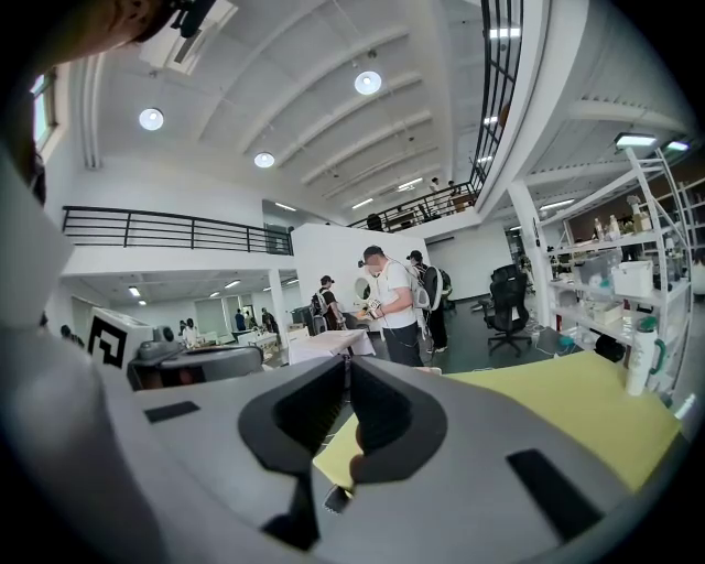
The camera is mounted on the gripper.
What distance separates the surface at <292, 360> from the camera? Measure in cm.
Approximately 177.2cm.
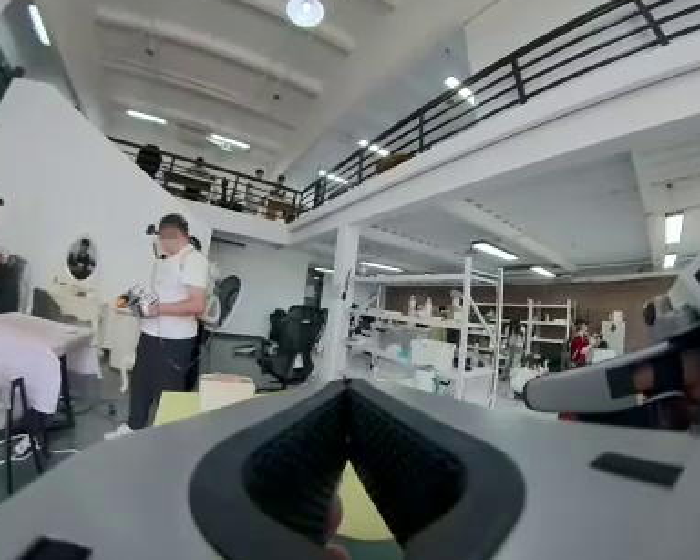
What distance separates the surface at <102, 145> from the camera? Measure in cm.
Approximately 276.8cm.
